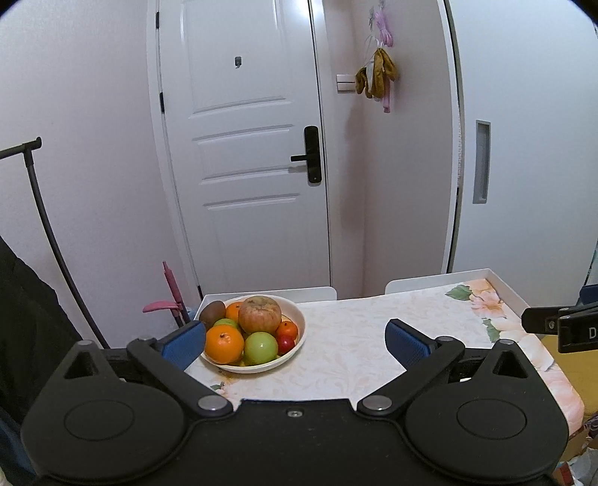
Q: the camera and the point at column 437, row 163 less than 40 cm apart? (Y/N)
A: N
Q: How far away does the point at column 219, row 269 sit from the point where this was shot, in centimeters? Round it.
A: roughly 153 cm
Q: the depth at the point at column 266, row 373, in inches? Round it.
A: roughly 16 in
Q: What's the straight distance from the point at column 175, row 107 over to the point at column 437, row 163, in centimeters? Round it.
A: roughly 121 cm
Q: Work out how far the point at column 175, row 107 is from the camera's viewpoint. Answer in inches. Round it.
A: roughly 45 in
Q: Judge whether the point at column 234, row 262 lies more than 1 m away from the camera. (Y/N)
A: Y
